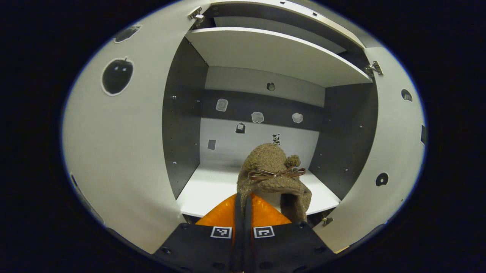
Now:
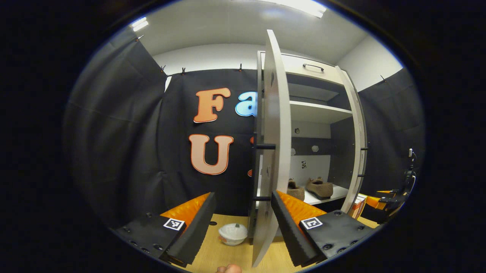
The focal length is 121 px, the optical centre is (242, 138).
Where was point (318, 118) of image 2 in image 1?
[307, 72]
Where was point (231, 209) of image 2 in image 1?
hidden
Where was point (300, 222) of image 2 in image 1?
on the gripper
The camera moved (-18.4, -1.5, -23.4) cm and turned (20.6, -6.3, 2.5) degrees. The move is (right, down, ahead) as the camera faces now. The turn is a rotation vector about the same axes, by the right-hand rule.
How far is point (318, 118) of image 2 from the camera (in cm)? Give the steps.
In image 1: (307, 72)
Lens distortion: too large to triangulate
Estimated depth ≈ 57.7 cm
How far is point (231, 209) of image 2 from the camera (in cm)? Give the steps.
In image 1: hidden, so can't triangulate
Estimated depth ≈ 75.7 cm
